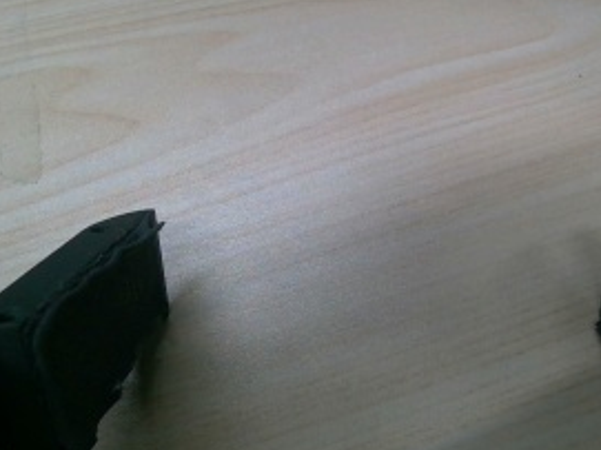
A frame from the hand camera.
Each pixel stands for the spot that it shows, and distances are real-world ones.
range the spot at pixel (531, 351) to the spot at pixel (393, 34) = 0.093 metres
range the spot at pixel (544, 346) to the spot at pixel (211, 116) = 0.097 metres
range the spot at pixel (349, 258) to the spot at pixel (191, 293) = 0.036 metres
deeper of the spot at pixel (544, 346) and the spot at pixel (393, 34) = the spot at pixel (393, 34)
the spot at pixel (349, 258) depth estimate = 0.109 metres
